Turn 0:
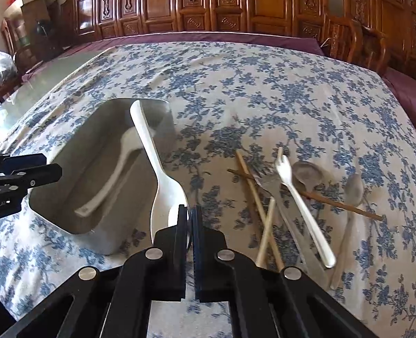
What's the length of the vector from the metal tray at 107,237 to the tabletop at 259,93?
13.7 in.
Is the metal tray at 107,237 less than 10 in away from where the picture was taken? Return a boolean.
True
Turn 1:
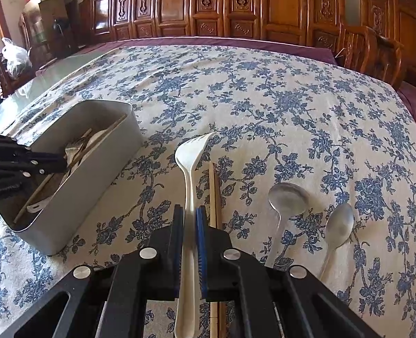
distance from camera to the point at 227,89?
14.6 in.
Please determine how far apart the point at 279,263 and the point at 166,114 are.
10.4 in.
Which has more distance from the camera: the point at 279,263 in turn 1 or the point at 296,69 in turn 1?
The point at 296,69 in turn 1.
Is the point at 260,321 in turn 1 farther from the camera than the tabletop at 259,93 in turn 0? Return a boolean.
False
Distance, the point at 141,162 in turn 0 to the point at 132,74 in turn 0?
14.5 in.
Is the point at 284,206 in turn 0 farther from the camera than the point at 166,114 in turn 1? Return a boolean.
False
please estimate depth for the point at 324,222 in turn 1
7.4 in.
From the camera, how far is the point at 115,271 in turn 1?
2.6 in.
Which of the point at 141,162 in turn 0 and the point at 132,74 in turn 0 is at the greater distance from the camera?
The point at 132,74 in turn 0.
